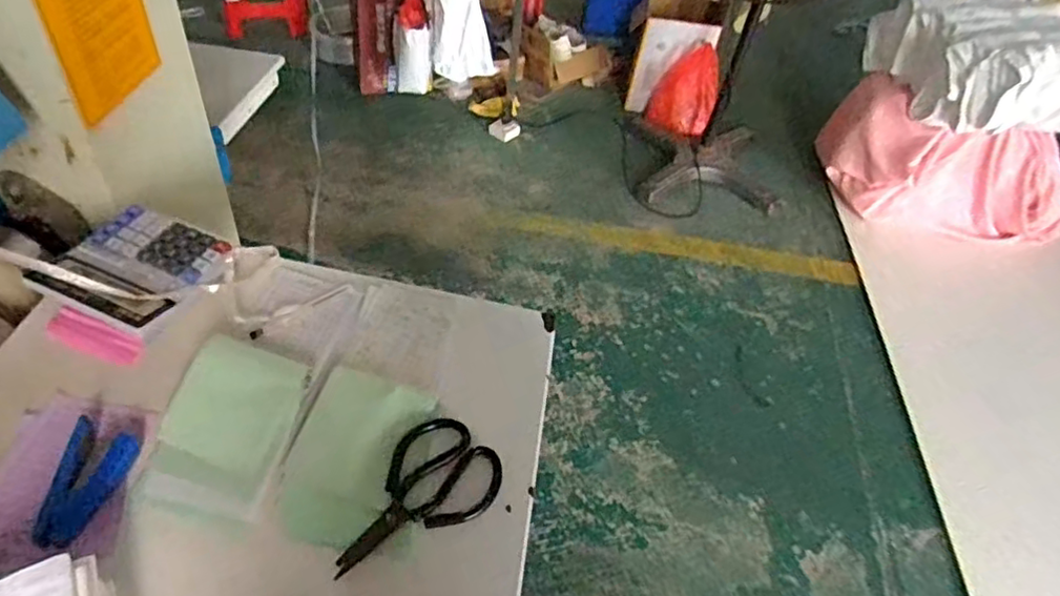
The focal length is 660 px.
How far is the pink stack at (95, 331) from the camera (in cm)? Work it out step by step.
Opposite edges: (50, 320), (139, 357)
Real size ≈ 10.0 cm
Apparent size = √((139 - 50)² + (357 - 320)²) = 96 px
Distance = focal length × real size / apparent size = 660 × 10.0 / 96 = 68.8 cm
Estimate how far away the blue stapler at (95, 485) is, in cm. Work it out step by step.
Opposite edges: (94, 424), (41, 548)
Real size ≈ 11.8 cm
Apparent size = √((94 - 41)² + (548 - 424)²) = 135 px
Distance = focal length × real size / apparent size = 660 × 11.8 / 135 = 57.7 cm
